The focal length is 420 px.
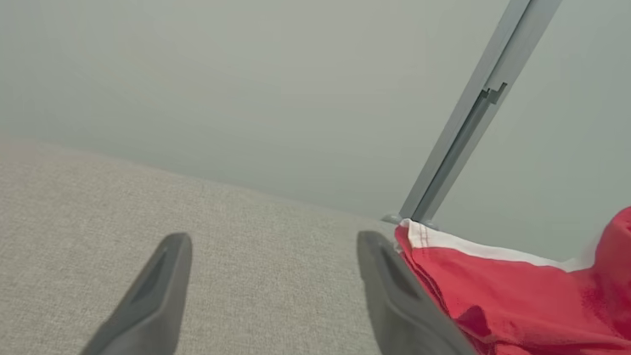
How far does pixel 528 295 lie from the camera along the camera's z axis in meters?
0.344

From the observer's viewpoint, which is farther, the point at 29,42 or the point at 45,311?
the point at 29,42

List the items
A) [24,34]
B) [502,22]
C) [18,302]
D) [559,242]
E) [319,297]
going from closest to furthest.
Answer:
1. [18,302]
2. [319,297]
3. [24,34]
4. [502,22]
5. [559,242]

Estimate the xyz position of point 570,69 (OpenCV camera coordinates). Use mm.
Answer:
(393, -166, 688)

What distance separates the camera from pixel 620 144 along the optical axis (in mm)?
749

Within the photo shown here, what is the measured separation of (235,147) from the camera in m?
0.660

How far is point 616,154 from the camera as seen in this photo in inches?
29.74

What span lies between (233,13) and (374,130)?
27.4 cm

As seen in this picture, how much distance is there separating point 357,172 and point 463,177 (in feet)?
0.639

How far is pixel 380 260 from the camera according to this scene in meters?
0.092

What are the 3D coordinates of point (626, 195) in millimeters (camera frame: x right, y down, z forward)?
(563, 34, 791)

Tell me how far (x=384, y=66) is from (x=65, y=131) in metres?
0.487

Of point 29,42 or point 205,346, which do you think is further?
point 29,42

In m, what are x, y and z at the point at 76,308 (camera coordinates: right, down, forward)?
(-0.125, 0.068, 0.203)

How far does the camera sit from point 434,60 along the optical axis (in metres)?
0.649

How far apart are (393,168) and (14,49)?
59.3 centimetres

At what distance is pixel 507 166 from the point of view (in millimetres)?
757

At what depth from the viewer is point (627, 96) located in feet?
2.331

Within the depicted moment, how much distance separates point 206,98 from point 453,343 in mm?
597

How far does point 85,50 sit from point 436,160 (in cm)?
56.7

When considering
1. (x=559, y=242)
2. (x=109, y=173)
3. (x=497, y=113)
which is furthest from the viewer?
(x=559, y=242)

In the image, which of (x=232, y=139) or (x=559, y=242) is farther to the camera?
(x=559, y=242)

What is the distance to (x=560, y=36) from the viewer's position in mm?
665
